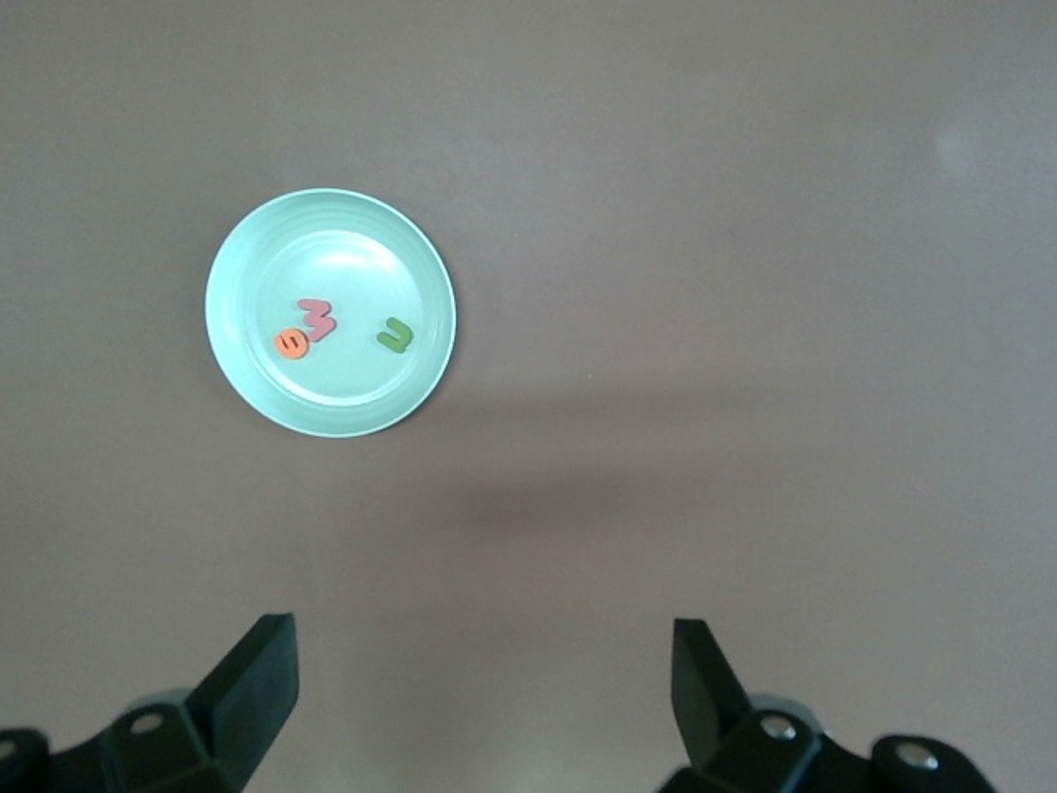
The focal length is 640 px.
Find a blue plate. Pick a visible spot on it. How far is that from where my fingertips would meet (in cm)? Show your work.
Where the fingertips would meet: at (490, 631), depth ≈ 16.4 cm
Blue plate: at (327, 293), depth ≈ 52.8 cm
Ahead = object depth − fingertip depth = 52.8 − 16.4 = 36.4 cm
Right of the fingertips ≈ -15.9 cm
Down from the fingertips ≈ -14.7 cm
Distance = √(ahead² + right² + down²) = √(36.4² + (-15.9)² + (-14.7)²) = 42.4 cm
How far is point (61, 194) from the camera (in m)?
0.51
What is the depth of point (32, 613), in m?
0.57
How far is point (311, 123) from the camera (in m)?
0.51
